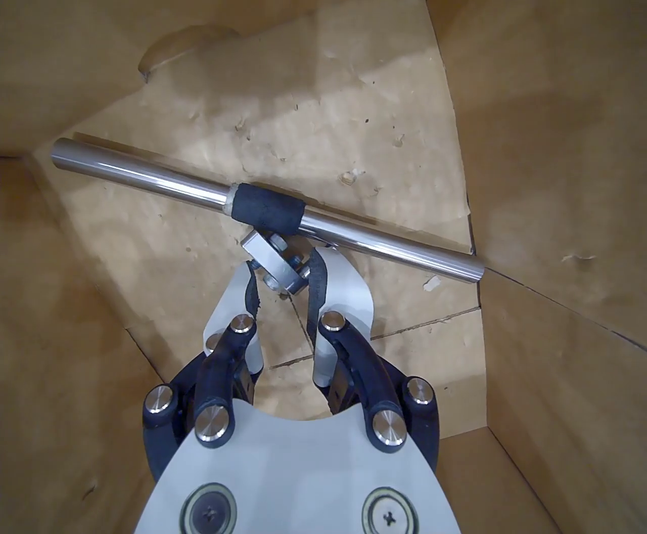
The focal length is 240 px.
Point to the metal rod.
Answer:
[152, 174]

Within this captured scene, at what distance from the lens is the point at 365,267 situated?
0.163 m

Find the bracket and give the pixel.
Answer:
(278, 260)
